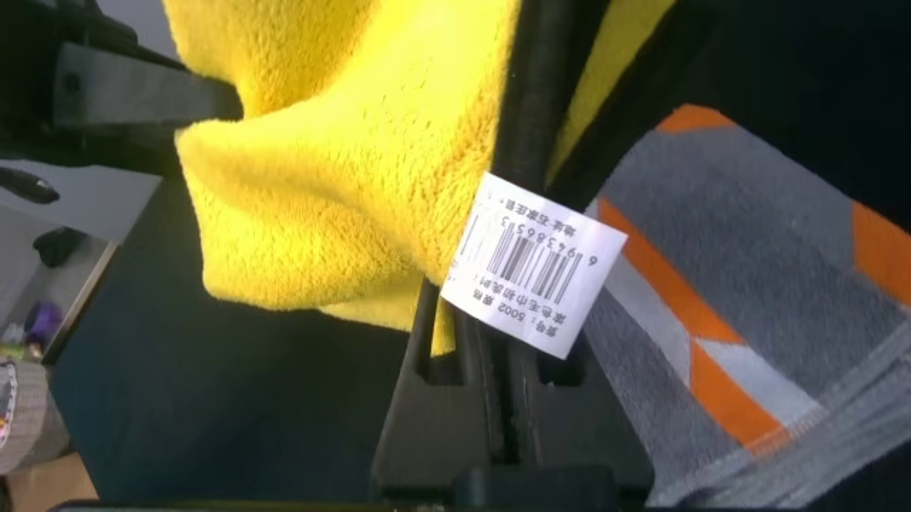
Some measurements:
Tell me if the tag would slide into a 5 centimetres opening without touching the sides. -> Yep
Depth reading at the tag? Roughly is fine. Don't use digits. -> Eight centimetres
